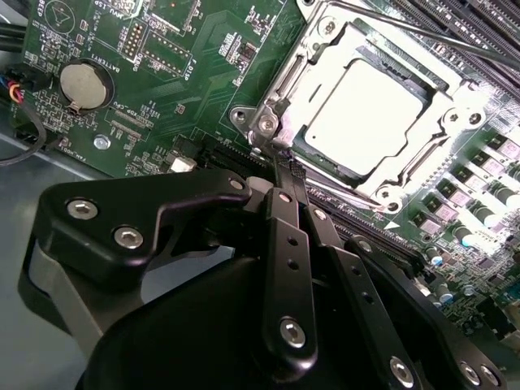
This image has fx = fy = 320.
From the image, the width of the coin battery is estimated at 2.4 cm.
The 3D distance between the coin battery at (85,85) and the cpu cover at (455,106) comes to 16.3 cm.
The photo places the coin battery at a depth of 14.0 cm.
